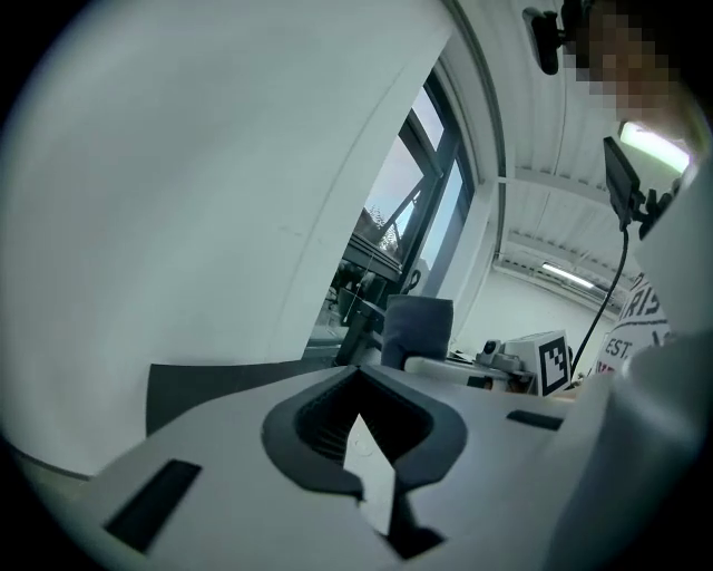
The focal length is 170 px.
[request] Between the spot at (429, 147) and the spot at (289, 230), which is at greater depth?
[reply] the spot at (429, 147)
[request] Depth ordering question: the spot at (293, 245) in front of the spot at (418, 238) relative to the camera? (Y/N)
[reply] Y
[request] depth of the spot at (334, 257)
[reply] 369 mm
